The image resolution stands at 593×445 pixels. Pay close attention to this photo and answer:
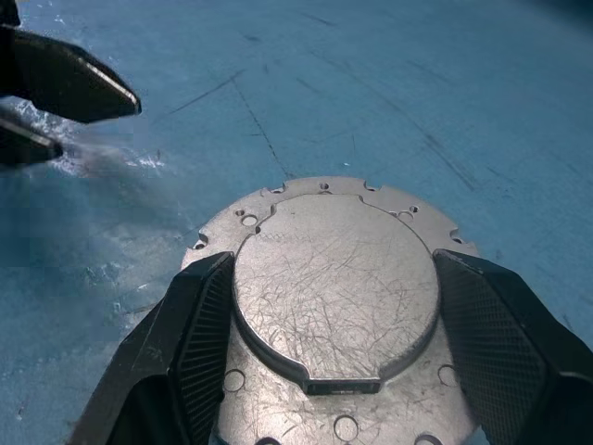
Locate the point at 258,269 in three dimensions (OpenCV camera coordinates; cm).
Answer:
(-0.9, 1.2, 10.1)

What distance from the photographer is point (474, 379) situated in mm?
79

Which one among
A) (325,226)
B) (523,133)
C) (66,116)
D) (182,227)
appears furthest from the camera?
(523,133)

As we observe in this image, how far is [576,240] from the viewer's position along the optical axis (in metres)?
0.174

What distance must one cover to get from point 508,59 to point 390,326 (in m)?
0.287

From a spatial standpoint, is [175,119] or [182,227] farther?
[175,119]

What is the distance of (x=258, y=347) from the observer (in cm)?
8.8

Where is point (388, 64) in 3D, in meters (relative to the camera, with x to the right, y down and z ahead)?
(0.069, -0.117, 0.262)

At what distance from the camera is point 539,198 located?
0.625ft

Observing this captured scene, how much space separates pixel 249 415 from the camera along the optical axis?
0.080 metres

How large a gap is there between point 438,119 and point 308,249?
166mm

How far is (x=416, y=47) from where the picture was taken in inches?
11.09

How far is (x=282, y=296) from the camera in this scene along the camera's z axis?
9.5 centimetres

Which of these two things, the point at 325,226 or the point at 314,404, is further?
the point at 325,226

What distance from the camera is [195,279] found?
0.082 metres

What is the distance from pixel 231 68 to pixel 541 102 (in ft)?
0.695

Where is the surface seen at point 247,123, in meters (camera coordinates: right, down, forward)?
(-0.025, -0.058, 0.207)

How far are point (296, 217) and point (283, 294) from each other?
28 mm

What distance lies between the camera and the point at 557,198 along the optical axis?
0.191m

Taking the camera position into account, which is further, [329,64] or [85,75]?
[329,64]

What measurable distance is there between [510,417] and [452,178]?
148 mm

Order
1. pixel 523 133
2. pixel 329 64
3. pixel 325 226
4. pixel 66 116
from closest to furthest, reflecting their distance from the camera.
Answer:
pixel 325 226 → pixel 66 116 → pixel 523 133 → pixel 329 64

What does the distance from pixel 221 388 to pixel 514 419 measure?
0.059 meters
